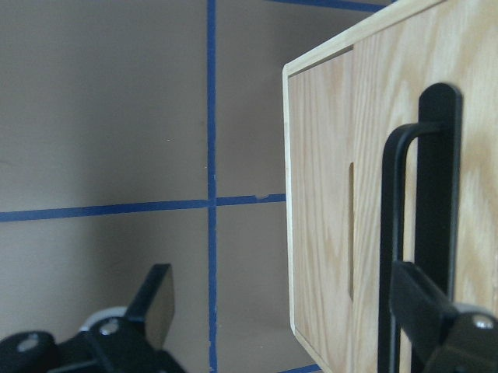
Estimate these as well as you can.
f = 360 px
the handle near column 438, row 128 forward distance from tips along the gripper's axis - 2.3 in.
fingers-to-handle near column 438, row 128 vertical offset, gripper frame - Up 2.4 in.
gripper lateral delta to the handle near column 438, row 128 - Right 3.5 in.
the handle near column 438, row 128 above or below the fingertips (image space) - Above.
